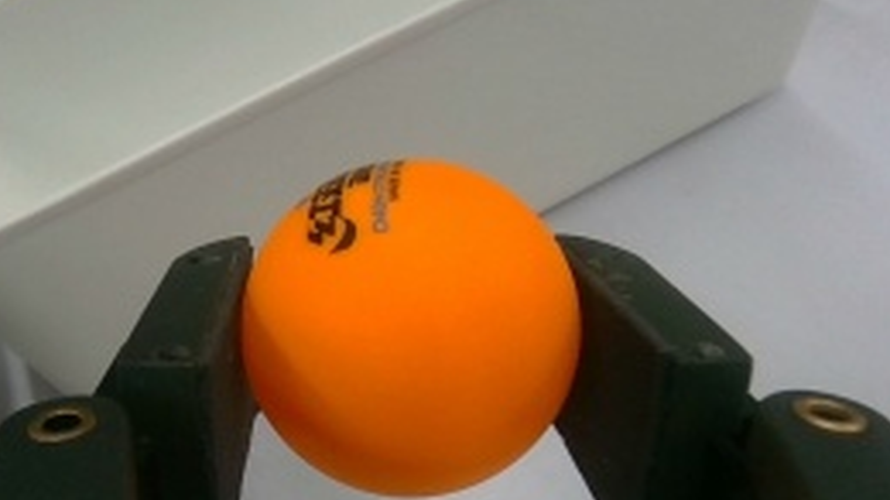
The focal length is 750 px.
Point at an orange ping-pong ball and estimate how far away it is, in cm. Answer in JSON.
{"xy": [409, 323], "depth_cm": 8.1}
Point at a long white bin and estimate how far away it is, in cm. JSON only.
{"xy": [309, 94], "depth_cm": 16.7}
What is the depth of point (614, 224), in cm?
24.1
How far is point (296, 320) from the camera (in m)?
0.085
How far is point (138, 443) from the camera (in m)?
0.078
